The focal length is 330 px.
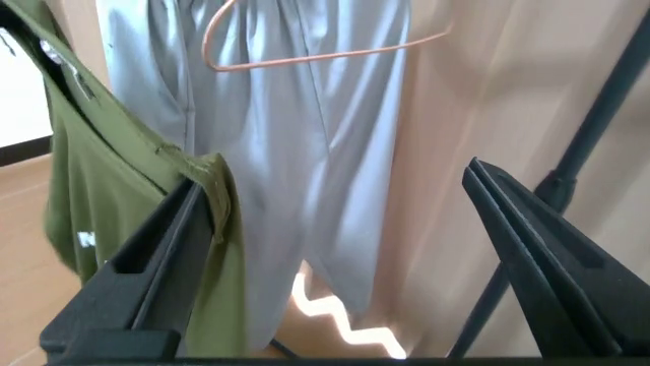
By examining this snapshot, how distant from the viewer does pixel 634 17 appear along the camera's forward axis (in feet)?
1.29

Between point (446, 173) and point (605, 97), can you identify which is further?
point (446, 173)

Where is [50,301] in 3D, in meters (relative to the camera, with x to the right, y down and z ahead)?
(-0.806, 0.346, 0.959)

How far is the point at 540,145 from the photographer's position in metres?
0.51

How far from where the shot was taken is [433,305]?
0.78 metres

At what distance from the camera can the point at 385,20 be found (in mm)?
503

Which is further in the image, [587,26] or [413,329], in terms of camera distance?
[413,329]

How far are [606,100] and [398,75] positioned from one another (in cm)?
32.6

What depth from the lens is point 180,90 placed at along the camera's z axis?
430 millimetres

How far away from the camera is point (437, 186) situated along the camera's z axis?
2.088 feet

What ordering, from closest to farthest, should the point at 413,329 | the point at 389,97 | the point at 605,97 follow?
the point at 605,97 → the point at 389,97 → the point at 413,329

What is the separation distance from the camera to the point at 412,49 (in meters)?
0.54

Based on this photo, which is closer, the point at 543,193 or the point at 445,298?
the point at 543,193

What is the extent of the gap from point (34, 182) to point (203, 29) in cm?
140.8

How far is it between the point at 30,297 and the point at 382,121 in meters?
1.13

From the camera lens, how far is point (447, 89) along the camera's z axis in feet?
1.78

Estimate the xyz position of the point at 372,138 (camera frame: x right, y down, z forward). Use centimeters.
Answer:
(9.2, -8.5, 61.2)

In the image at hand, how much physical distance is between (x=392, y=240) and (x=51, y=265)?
1090 mm

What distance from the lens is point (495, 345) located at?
2.389 feet

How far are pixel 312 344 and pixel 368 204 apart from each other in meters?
0.47

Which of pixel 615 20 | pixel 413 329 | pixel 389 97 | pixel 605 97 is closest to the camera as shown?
pixel 605 97

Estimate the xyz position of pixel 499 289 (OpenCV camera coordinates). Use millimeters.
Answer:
(212, 126, 392)

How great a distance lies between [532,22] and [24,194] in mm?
1709
